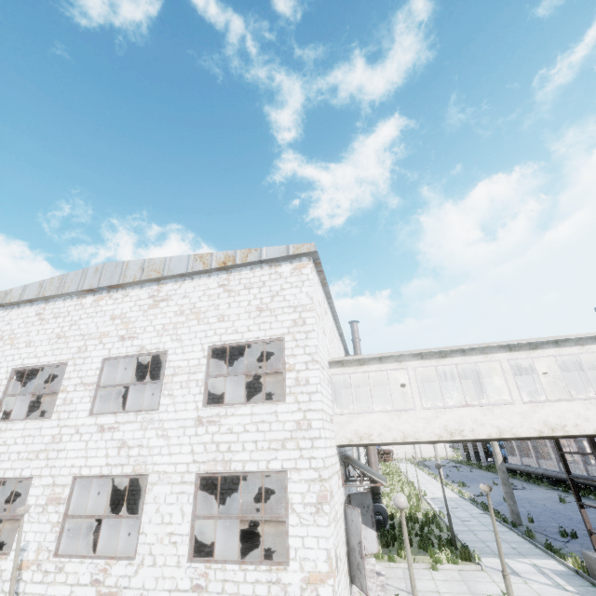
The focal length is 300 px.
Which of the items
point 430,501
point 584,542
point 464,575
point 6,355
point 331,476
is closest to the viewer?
point 331,476

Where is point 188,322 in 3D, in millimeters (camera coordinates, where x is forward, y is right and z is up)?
(11398, -4185, -944)

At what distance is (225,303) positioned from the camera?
11.4m

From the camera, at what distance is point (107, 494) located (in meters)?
18.5

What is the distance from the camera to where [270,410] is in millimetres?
9297

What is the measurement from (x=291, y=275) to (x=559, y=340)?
9.80 metres

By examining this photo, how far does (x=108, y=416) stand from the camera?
34.5 ft

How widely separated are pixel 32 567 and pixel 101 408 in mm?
13717

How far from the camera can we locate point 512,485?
30078 millimetres

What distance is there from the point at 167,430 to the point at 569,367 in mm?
16629

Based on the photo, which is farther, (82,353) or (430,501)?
(430,501)

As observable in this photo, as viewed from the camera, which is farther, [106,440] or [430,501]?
[430,501]

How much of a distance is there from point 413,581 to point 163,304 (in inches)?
443

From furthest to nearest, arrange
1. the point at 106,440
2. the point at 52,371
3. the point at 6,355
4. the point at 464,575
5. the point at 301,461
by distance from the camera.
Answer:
the point at 52,371 > the point at 6,355 > the point at 464,575 > the point at 106,440 > the point at 301,461

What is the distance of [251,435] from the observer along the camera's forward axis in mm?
9109

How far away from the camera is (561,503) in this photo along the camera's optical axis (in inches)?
851

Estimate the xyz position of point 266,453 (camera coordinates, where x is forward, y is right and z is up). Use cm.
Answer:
(880, -92, -458)

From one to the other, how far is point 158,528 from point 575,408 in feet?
44.1

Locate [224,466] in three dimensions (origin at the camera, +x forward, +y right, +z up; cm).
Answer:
(892, -219, -503)

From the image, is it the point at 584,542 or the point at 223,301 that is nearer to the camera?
the point at 223,301

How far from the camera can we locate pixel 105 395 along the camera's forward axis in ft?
71.0

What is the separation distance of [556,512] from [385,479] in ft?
52.1

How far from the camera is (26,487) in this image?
17016 millimetres
